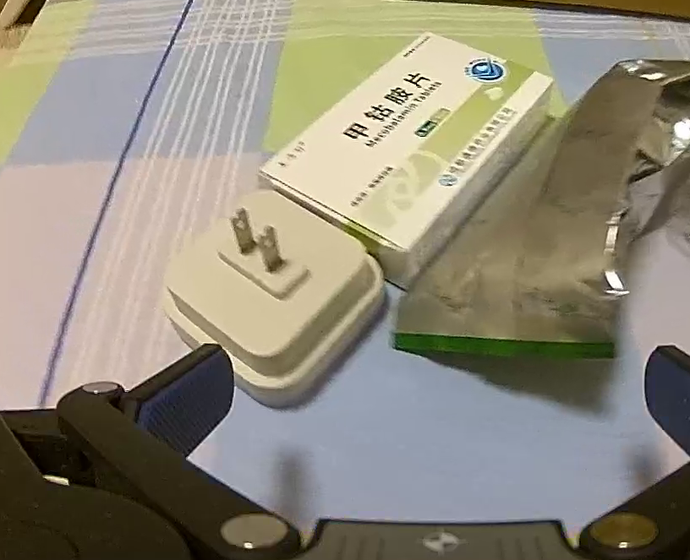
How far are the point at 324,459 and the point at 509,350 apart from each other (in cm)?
6.7

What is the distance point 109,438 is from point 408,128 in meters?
0.187

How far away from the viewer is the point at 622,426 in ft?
0.616

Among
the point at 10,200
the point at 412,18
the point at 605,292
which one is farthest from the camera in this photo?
the point at 412,18

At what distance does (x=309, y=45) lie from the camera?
1.069 feet

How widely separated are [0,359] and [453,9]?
298mm

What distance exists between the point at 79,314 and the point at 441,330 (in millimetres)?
140

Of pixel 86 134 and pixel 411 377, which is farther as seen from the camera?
pixel 86 134

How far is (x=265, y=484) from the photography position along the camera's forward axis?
0.626 feet

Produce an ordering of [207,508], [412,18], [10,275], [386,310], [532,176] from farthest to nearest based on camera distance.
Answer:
[412,18] > [10,275] > [386,310] > [532,176] > [207,508]

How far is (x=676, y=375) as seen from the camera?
0.365ft

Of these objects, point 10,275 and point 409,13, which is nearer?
point 10,275

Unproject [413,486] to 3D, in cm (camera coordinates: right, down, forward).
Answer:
(1.9, 6.4, 18.6)

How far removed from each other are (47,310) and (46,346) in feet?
0.056

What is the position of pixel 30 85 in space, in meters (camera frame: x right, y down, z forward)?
(-0.191, -0.107, 0.331)

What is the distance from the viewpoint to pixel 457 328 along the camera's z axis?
0.196 m

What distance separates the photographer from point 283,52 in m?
0.324

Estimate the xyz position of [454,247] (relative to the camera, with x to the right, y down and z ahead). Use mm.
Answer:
(36, -11, 206)

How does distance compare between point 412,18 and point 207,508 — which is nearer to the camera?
point 207,508

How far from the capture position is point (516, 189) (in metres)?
0.198

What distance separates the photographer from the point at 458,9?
0.337m

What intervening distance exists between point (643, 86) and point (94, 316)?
8.58 inches

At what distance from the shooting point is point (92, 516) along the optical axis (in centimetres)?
6.5
